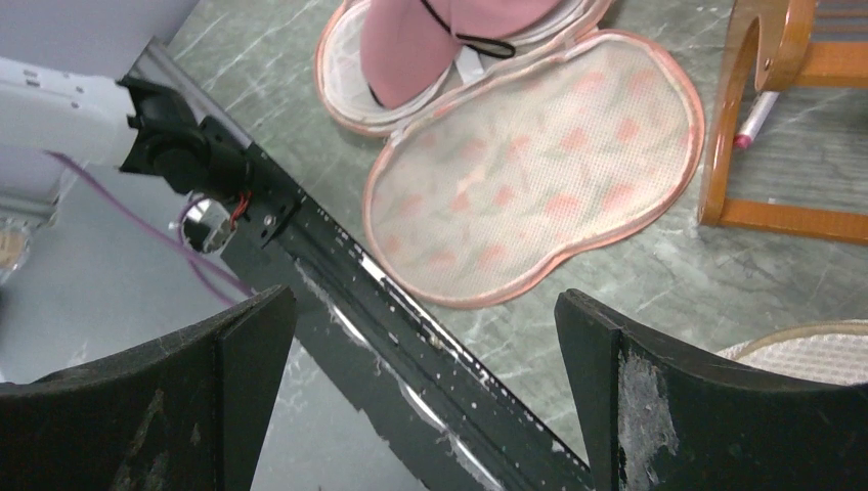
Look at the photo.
Can you estimate how wide the bag actually is? Tell me briefly.
Answer:
Width-wise, the bag comes in at 18.7 centimetres.
What is the real-world size of the bag at its longest? Tell me briefly.
Answer:
Tip to tip, the bag measures about 31.9 centimetres.
Guess how far the bag is from the lens. Use a full sentence.
Answer:
From the look of it, the bag is 40.7 centimetres from the camera.
